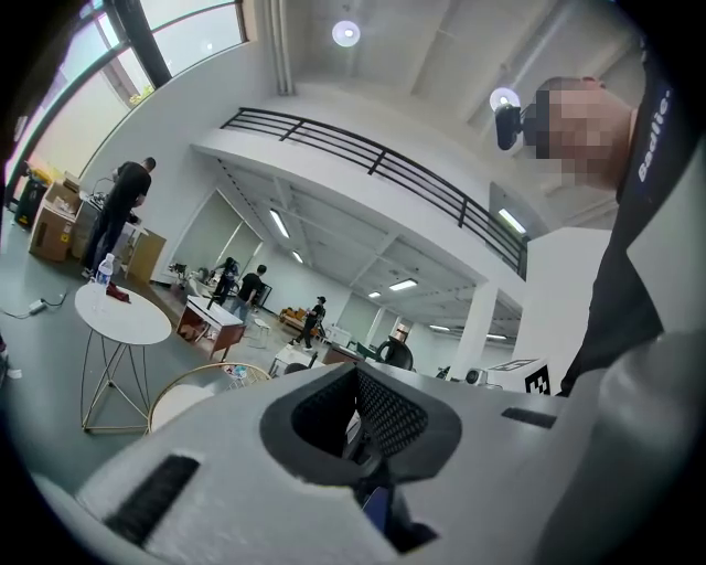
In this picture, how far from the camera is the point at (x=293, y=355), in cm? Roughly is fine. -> 168cm
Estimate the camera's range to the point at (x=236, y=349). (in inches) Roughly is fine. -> 100in
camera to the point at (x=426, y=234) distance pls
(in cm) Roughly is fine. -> 189cm
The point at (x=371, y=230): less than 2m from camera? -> Nope
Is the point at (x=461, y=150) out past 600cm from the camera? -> Nope
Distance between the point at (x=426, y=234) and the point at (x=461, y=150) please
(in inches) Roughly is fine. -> 100in
